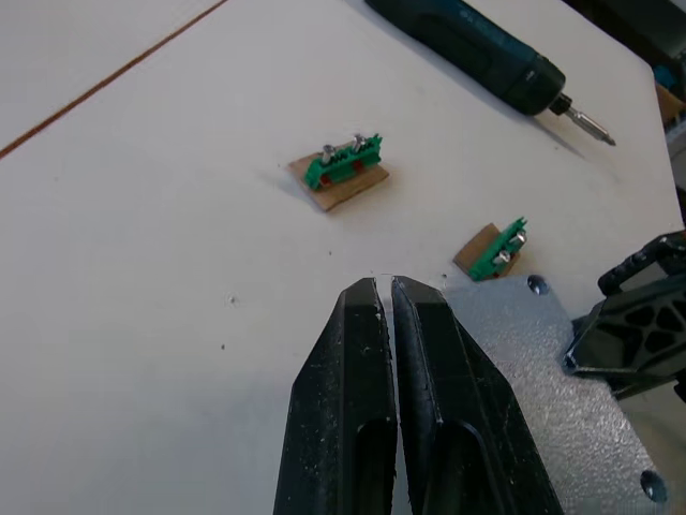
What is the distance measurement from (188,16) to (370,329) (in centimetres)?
23.6

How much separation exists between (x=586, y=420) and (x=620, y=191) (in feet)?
0.96

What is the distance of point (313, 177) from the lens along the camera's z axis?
19.9cm

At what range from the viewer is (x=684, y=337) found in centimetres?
13.7

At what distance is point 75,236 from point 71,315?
0.03 meters

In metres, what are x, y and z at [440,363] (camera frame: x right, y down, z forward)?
(0.015, 0.017, 0.067)

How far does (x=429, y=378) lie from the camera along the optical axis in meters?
0.06

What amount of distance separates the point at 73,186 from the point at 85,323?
0.06 metres

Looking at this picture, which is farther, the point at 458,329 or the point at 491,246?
the point at 491,246

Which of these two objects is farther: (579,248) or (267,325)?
(579,248)

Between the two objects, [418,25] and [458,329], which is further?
[418,25]

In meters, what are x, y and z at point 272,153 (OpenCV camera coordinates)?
(-0.035, -0.051, 0.210)

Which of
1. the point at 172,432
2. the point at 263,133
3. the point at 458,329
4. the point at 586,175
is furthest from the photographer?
the point at 586,175

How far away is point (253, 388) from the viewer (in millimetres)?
151

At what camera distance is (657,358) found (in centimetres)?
13.9

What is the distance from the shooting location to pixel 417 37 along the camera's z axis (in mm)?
320

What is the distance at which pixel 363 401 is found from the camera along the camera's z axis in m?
0.06

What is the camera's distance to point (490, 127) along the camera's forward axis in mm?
306

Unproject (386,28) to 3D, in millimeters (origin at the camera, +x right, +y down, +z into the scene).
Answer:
(33, -172, 315)

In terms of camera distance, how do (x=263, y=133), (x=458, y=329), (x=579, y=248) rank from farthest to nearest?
1. (x=579, y=248)
2. (x=263, y=133)
3. (x=458, y=329)

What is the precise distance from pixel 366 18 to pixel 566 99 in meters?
0.17

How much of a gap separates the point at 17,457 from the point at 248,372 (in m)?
0.07

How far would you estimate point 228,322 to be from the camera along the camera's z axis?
0.16 m
